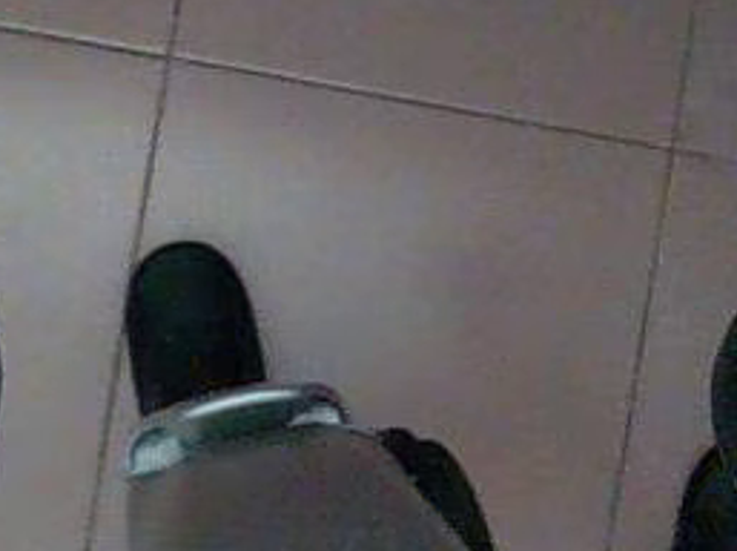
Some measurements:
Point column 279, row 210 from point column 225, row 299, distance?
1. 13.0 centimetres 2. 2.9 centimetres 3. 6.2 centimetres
3. 6.2 centimetres
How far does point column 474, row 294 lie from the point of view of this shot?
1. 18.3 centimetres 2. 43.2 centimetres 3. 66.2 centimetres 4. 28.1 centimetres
3. 66.2 centimetres
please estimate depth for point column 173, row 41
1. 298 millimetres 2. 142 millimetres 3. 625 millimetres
3. 625 millimetres
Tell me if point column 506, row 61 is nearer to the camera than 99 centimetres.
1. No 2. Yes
2. Yes
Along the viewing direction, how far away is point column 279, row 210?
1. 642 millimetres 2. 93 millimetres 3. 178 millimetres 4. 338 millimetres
1. 642 millimetres
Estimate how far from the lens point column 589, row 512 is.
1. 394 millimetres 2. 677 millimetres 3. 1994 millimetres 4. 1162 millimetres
2. 677 millimetres
